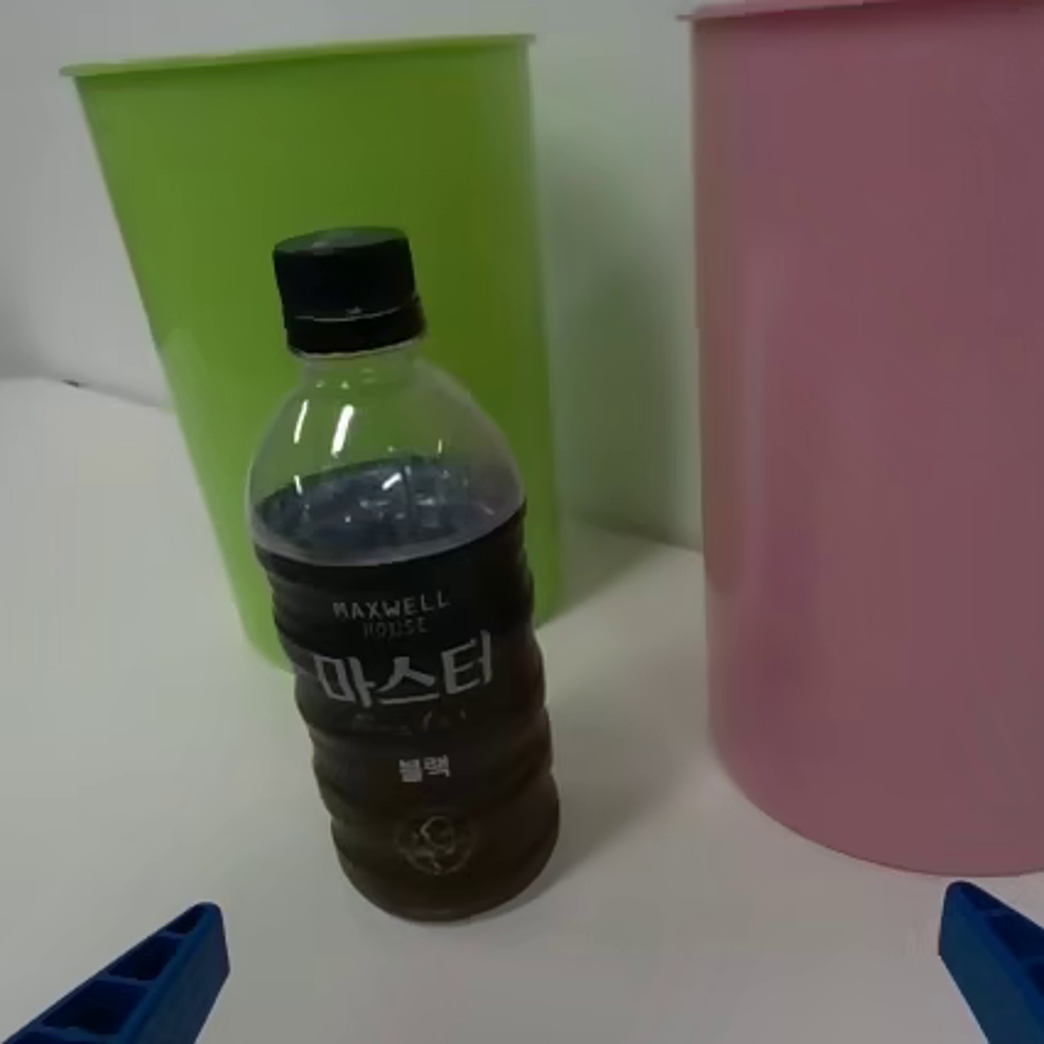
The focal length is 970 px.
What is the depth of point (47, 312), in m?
0.776
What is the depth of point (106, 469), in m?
0.636
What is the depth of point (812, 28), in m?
0.186
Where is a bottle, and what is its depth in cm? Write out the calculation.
Location: (390, 535)
Edges: (273, 587), (526, 559)
Apparent size = √((526 - 273)² + (587 - 559)²) = 255 px
True size ≈ 6.2 cm
Depth = focal length × true size / apparent size = 970 × 6.2 / 255 = 23.6 cm
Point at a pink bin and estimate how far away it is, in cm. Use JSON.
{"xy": [937, 307], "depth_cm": 20.0}
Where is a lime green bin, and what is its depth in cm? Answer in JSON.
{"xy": [197, 182], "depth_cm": 29.4}
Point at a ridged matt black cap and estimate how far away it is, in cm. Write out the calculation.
Location: (329, 290)
Edges: (283, 301), (413, 277)
Apparent size = √((413 - 283)² + (301 - 277)²) = 132 px
True size ≈ 2.9 cm
Depth = focal length × true size / apparent size = 970 × 2.9 / 132 = 21.3 cm
